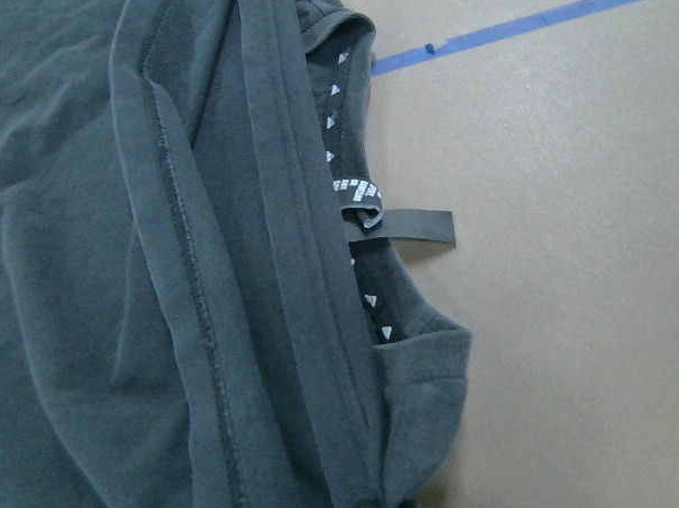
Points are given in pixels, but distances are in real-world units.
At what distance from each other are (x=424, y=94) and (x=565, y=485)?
17.9 cm

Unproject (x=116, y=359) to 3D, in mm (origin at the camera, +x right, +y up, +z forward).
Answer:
(-95, -45, 225)

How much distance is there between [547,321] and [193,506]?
14.7 cm

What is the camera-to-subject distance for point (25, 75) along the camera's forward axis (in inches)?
12.03

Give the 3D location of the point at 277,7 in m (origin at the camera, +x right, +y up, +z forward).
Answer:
(-0.030, 0.120, 0.253)

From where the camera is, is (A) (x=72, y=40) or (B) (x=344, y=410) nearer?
(B) (x=344, y=410)

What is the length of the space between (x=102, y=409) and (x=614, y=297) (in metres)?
0.207

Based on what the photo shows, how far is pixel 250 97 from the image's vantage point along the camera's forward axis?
0.768ft

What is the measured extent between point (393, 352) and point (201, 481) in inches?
3.30

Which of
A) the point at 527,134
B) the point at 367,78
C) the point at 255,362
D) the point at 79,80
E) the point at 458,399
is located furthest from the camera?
the point at 79,80

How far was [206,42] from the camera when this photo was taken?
0.269 metres

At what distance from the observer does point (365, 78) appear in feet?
0.839

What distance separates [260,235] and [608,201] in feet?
0.474

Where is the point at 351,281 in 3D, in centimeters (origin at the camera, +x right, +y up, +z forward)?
(0.5, -1.0, 19.6)

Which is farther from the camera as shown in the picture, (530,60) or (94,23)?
(94,23)

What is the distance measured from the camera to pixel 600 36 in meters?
0.244

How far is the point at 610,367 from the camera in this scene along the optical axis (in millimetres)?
185

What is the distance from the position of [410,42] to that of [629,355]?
0.598ft

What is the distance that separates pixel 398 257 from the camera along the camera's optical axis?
21.6 centimetres

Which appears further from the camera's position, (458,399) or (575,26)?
(575,26)

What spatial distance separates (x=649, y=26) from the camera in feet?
0.785

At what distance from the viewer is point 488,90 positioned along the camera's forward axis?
24.6cm

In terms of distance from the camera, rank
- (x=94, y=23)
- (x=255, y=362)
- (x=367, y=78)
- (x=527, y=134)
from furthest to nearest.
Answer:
1. (x=94, y=23)
2. (x=367, y=78)
3. (x=527, y=134)
4. (x=255, y=362)
